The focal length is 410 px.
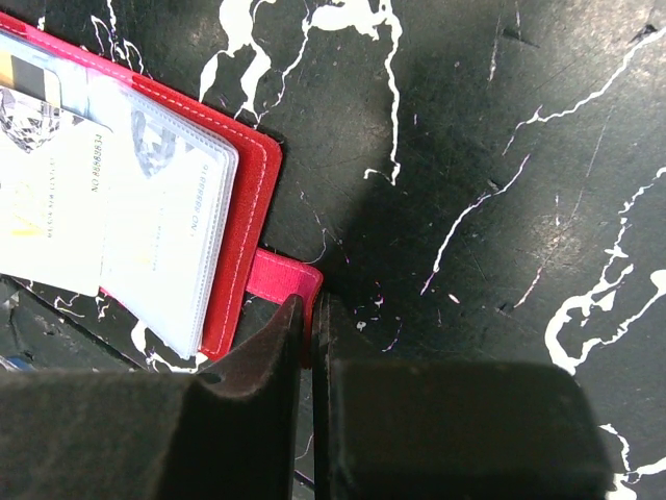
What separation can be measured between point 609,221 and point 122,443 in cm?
12.2

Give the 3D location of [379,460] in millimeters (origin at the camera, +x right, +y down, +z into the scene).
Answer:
(4, 17, 34)

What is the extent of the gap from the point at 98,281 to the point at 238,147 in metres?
0.100

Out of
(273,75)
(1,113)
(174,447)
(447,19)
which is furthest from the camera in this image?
(1,113)

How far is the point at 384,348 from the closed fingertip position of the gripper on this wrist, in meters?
0.033

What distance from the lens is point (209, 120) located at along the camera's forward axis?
0.133 m

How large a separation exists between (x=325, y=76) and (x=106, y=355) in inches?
7.61

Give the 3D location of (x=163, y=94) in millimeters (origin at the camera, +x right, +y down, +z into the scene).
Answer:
(-56, -53, 135)

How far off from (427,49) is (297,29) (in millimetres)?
37

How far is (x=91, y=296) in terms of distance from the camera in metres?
0.198

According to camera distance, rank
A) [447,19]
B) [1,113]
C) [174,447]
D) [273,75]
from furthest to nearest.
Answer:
[1,113]
[273,75]
[447,19]
[174,447]

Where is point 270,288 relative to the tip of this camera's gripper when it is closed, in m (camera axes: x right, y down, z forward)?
(-0.016, -0.004, 0.006)

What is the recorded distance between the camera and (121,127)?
14.2cm

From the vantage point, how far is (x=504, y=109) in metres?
0.106

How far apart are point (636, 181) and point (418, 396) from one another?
4.10 inches

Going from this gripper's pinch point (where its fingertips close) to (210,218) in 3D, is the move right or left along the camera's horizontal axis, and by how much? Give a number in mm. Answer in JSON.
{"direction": "left", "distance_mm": 34}

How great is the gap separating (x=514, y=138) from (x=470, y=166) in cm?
1.3

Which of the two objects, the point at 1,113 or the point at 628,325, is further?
the point at 1,113

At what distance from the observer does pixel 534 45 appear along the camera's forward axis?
98 mm

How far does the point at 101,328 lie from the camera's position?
207 mm

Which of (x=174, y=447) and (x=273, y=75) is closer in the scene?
(x=174, y=447)

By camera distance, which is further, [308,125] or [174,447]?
[308,125]

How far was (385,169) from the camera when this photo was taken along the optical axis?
4.84 inches

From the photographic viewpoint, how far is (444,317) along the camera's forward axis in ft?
0.456

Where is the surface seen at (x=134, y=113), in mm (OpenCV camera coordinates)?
(-68, -48, 138)

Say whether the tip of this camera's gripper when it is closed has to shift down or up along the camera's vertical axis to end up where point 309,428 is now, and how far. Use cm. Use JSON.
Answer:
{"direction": "down", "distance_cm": 6.4}

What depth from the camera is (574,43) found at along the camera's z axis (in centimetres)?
9.5
